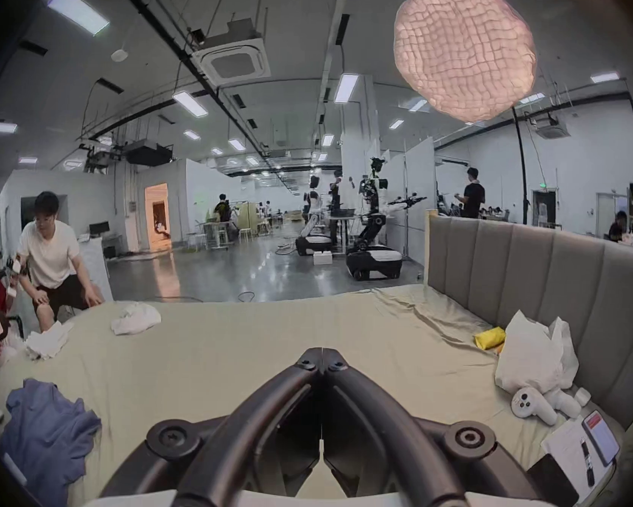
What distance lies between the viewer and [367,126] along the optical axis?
5.110 meters

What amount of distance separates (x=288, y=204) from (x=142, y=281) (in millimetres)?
4705

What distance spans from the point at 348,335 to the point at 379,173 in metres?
2.677

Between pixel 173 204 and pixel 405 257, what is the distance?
6.667 meters

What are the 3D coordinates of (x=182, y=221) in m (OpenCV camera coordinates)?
(-4.216, -1.016, 5.908)

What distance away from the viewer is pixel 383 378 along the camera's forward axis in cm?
44.6

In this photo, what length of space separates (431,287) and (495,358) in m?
0.552

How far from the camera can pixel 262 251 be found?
4649mm

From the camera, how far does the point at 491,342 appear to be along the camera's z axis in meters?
0.448

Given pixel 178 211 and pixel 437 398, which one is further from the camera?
pixel 178 211

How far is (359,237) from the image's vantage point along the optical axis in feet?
9.023

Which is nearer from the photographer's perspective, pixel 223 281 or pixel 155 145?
pixel 223 281

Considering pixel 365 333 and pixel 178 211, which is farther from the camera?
pixel 178 211

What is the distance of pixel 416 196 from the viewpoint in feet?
7.811

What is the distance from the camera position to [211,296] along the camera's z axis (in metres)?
2.271

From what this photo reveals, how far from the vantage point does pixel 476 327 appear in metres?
0.556

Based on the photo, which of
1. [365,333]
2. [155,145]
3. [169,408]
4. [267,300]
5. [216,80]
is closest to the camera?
[169,408]

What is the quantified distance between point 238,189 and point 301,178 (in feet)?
6.904

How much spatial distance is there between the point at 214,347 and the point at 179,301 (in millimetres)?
1946

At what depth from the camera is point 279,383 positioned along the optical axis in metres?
0.073

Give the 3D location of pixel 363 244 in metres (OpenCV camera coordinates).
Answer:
(0.594, -0.120, 2.668)

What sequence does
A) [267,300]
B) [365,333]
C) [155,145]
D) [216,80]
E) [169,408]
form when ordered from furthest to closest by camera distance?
1. [155,145]
2. [216,80]
3. [267,300]
4. [365,333]
5. [169,408]

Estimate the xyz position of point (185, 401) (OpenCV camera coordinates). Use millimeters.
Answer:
(-308, 340, 360)
